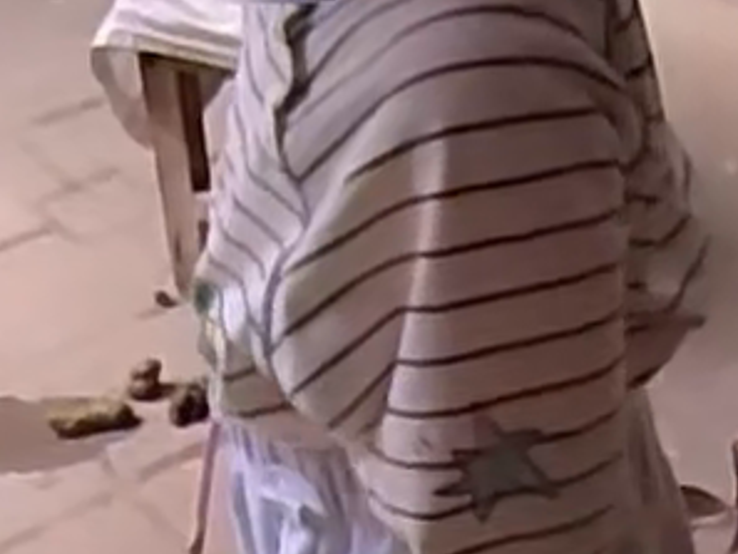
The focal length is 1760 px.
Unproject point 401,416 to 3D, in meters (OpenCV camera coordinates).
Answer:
(0.009, 0.041, 0.509)

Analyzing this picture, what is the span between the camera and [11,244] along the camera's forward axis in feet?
5.997

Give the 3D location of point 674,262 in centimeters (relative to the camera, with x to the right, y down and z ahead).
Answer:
(10.1, -0.5, 58.6)

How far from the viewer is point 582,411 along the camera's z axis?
51.6 centimetres

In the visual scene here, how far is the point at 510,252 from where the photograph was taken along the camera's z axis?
494mm

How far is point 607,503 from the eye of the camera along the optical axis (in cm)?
53.0

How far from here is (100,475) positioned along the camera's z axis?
1.489 meters

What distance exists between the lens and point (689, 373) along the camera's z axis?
1695mm

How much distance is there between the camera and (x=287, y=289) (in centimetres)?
52.1

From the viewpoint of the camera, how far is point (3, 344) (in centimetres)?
168.8

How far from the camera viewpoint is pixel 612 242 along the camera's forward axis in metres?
0.506

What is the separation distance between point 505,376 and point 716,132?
1569 mm

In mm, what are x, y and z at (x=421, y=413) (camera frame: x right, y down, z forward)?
(15, 39, 504)
